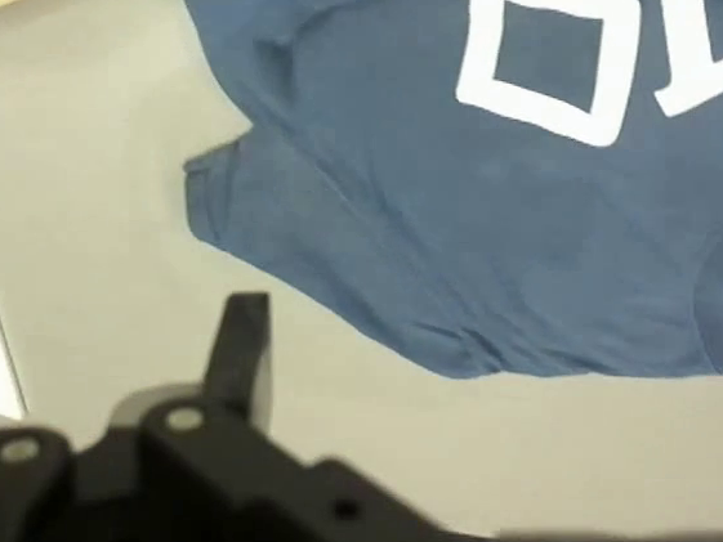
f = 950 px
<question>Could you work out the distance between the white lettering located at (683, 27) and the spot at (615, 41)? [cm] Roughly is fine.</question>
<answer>3 centimeters</answer>
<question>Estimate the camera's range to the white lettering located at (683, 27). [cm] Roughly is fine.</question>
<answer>40 centimeters</answer>
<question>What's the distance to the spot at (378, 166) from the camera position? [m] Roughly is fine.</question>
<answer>0.50 meters</answer>
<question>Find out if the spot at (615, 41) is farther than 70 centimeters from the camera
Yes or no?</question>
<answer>no</answer>
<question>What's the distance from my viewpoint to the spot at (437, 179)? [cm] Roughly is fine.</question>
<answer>49 centimeters</answer>
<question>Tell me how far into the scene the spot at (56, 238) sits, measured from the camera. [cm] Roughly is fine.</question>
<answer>62 centimeters</answer>
